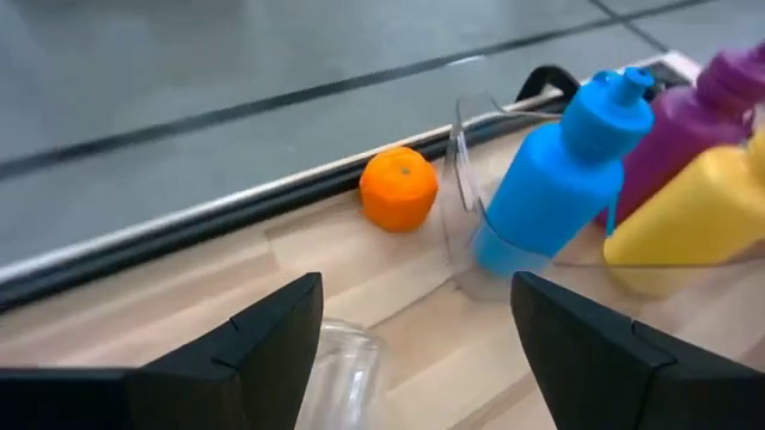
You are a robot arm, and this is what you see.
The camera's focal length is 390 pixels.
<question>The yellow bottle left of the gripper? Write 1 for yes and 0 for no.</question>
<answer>0</answer>
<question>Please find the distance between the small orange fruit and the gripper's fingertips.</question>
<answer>23.9 cm</answer>
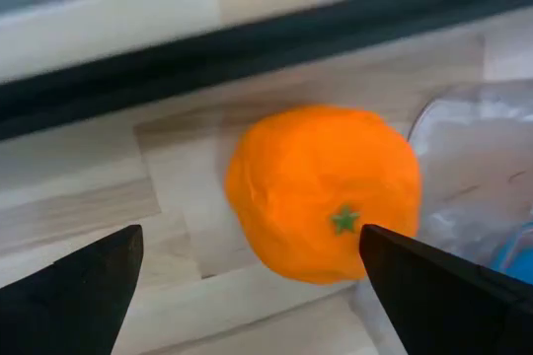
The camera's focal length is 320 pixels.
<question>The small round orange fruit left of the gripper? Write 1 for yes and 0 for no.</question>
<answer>0</answer>
